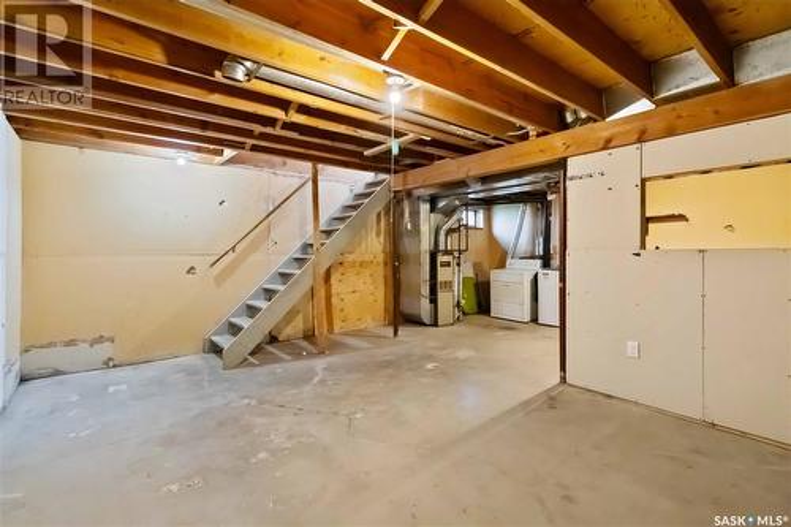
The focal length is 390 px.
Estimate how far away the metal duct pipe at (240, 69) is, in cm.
226.0
